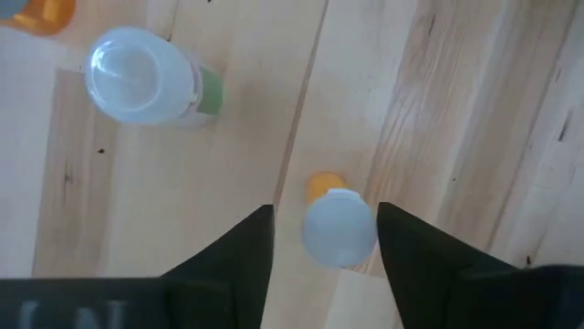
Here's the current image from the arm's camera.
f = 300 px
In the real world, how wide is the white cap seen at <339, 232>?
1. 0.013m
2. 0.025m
2

